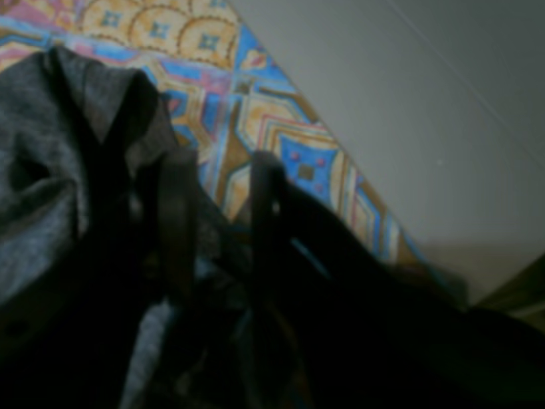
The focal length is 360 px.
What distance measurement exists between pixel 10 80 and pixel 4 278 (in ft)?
0.265

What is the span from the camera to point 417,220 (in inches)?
7.11

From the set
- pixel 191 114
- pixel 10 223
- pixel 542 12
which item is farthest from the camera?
pixel 542 12

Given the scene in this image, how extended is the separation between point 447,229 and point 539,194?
0.052 m

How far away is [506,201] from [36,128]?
211 mm

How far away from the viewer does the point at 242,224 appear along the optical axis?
16.6 cm

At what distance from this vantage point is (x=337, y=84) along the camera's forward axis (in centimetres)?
19.5

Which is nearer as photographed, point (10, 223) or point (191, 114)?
point (10, 223)

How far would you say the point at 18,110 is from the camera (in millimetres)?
128

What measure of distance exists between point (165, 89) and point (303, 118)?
0.071 m

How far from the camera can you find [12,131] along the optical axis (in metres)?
0.127

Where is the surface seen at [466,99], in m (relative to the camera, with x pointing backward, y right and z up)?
(-0.204, 0.098, 0.054)

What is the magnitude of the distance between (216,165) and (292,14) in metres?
0.099

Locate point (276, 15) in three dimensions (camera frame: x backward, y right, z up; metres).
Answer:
(-0.201, 0.001, 0.104)

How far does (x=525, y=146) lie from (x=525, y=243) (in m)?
0.050

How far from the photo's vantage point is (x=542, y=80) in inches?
8.51

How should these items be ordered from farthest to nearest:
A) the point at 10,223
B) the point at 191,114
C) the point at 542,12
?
the point at 542,12
the point at 191,114
the point at 10,223

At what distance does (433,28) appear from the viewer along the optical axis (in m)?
0.215

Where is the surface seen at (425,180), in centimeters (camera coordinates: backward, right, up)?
(-18.7, 7.1, 1.2)

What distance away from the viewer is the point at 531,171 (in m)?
0.198

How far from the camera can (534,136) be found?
0.205 metres

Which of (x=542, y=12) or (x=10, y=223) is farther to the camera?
(x=542, y=12)
